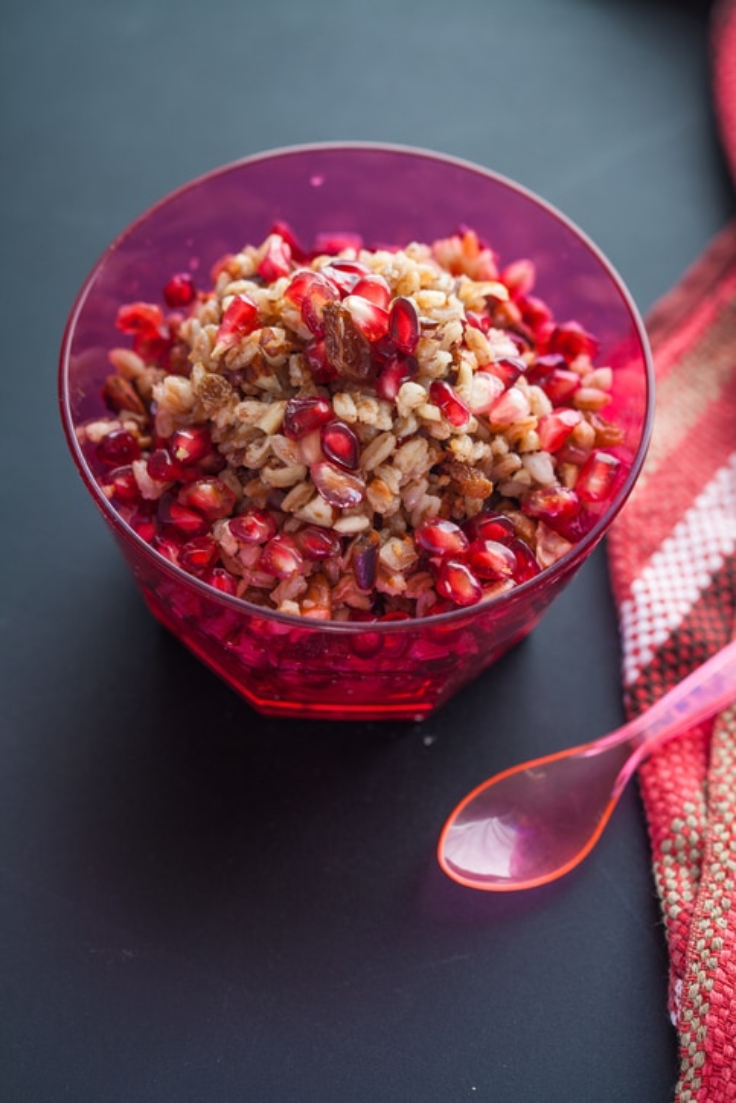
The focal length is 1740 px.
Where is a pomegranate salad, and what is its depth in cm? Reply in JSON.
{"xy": [355, 427], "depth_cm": 29.9}
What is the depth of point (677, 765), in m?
0.335
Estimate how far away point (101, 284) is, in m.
0.332
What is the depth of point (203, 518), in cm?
30.6
